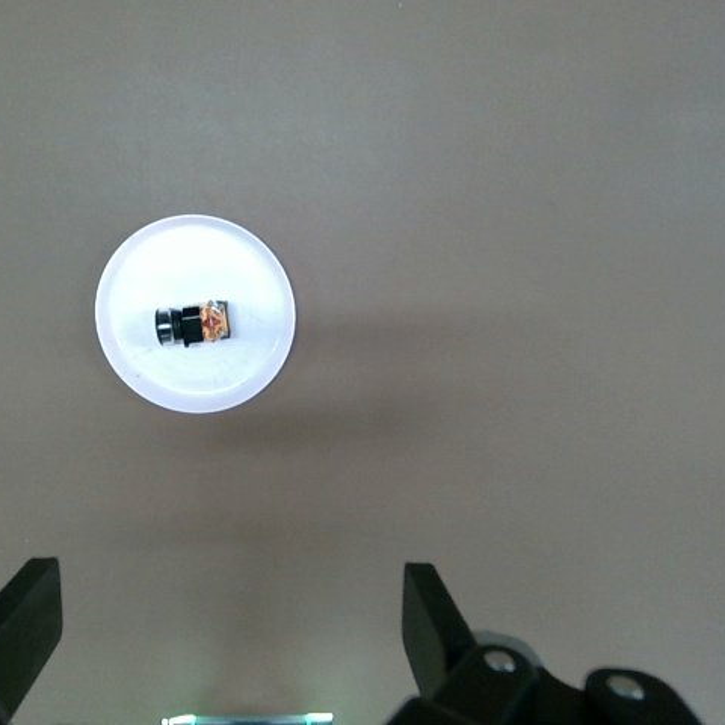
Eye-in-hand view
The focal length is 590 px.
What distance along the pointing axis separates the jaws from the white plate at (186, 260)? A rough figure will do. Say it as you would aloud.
thirty-nine centimetres
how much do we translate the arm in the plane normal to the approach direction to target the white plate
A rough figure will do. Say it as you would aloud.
seven centimetres left and eleven centimetres up
